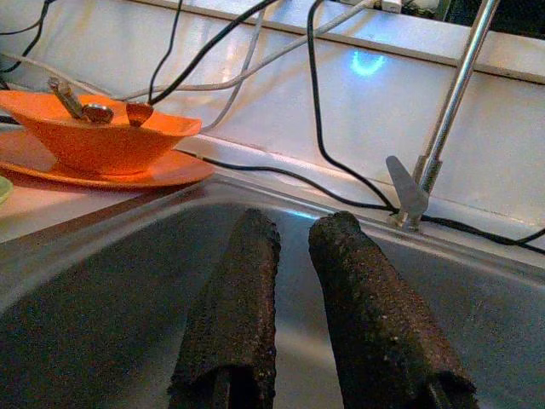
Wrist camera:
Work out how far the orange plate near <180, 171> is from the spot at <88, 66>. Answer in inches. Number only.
11.5

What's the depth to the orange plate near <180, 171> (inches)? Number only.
14.8

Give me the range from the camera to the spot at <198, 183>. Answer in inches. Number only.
15.4

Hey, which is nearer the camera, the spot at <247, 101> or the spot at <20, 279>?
spot at <20, 279>

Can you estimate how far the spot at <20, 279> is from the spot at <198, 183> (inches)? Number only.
9.1

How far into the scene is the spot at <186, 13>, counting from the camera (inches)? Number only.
18.2

